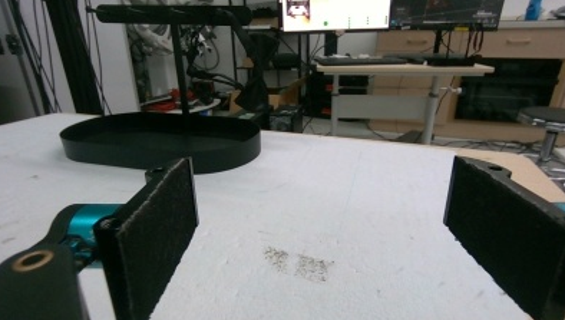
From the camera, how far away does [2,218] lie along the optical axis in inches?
11.32

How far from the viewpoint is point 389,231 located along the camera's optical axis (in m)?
0.261

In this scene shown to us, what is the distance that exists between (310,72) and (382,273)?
9.379ft

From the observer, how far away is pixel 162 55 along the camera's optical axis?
2.970m

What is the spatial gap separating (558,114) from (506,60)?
0.929 meters

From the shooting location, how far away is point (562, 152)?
1.874 meters

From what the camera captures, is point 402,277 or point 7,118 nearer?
point 402,277

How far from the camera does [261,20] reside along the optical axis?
3159 millimetres

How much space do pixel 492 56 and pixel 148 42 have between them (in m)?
2.754

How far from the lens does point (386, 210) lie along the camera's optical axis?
29.2cm

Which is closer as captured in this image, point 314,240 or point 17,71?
point 314,240

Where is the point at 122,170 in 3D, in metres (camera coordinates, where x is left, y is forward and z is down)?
(0.200, 0.390, 0.013)

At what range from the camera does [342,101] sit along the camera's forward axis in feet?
6.220

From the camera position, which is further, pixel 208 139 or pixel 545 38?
pixel 545 38

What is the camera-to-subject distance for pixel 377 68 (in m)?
1.409

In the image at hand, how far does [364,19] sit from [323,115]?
1.406 metres

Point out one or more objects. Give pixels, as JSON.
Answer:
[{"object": "tray", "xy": [162, 142]}]

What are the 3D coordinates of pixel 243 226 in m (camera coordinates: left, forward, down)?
(0.034, 0.272, 0.058)
